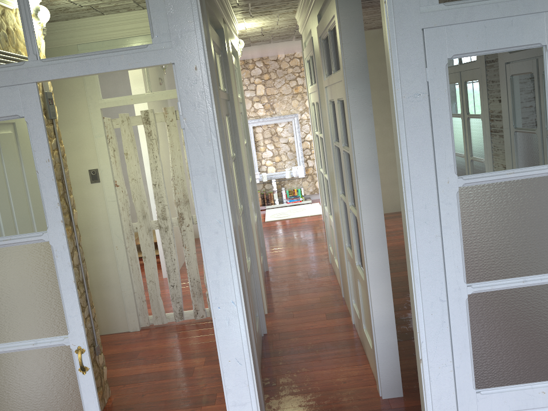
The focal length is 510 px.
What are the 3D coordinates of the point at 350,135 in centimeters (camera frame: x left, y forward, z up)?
(-47, 312, 44)

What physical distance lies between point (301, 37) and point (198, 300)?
14.9 ft

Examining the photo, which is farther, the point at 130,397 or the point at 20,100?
the point at 130,397

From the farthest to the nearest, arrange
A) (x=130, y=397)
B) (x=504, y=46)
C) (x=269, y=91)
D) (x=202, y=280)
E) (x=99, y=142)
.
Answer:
(x=269, y=91)
(x=202, y=280)
(x=99, y=142)
(x=130, y=397)
(x=504, y=46)

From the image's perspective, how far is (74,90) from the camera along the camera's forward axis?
4.61 meters

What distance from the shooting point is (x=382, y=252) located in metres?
3.21

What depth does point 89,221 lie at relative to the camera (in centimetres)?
484

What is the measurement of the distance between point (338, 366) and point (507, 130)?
98.5 inches

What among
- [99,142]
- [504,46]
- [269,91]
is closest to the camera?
[504,46]

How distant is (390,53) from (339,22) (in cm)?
124

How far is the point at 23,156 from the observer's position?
75.4 inches

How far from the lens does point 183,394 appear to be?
3788mm

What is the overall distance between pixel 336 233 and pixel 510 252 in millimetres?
3053

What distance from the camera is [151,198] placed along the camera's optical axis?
6.41 meters

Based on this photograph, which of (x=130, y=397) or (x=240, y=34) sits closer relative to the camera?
(x=130, y=397)

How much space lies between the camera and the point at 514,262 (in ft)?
6.58

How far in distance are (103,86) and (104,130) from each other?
12.4ft

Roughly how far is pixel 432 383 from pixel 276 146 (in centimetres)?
845

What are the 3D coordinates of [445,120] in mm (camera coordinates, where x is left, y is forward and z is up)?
(-641, 1883, 317)

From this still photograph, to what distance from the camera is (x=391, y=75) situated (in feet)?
6.16

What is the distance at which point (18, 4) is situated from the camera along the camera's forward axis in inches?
71.3

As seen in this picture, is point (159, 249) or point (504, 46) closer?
point (504, 46)

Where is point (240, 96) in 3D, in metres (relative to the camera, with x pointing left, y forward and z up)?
(0.39, 5.86, 1.27)
